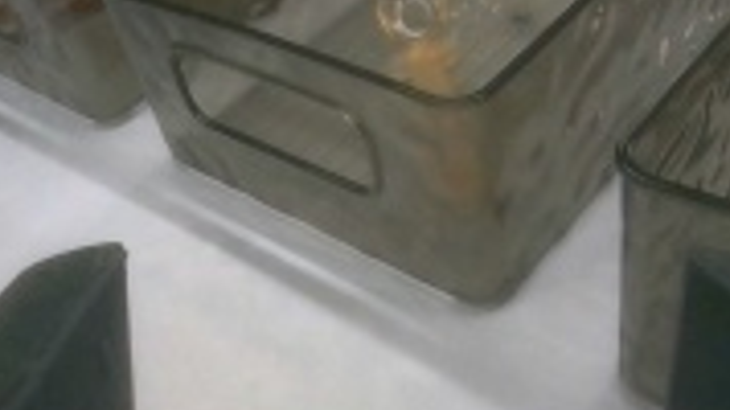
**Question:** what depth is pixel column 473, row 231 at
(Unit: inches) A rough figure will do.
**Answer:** 9

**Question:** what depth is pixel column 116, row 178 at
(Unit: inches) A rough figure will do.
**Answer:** 13

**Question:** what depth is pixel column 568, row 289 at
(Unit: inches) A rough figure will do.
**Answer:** 10

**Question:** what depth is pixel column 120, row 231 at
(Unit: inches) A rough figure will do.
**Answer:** 12

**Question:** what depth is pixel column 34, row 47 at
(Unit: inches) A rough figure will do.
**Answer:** 14

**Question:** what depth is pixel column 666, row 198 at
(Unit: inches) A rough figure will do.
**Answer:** 7

